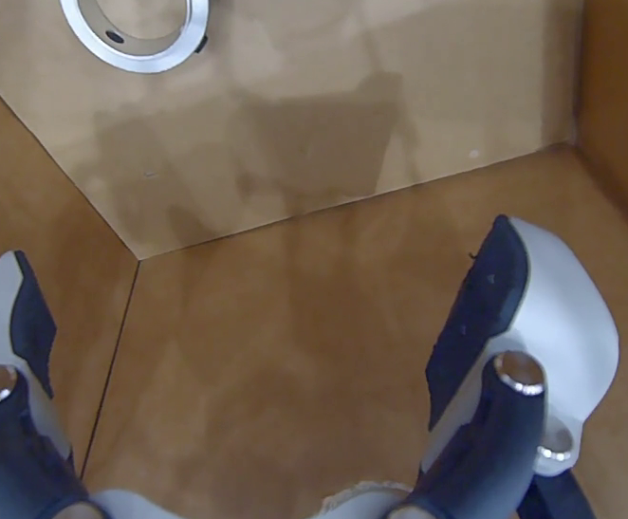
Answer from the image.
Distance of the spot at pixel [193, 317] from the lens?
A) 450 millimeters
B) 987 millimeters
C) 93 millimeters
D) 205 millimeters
D) 205 millimeters

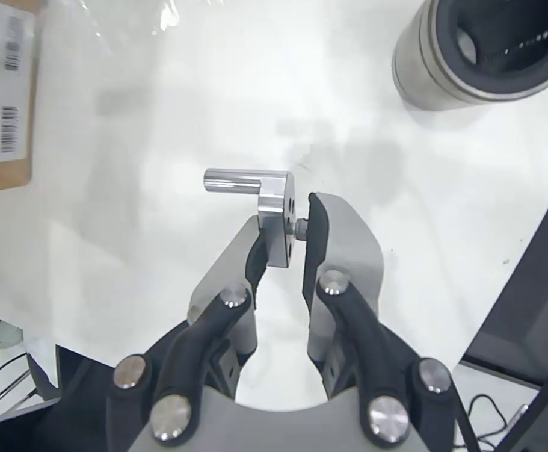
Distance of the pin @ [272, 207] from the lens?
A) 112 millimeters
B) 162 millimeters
A) 112 millimeters

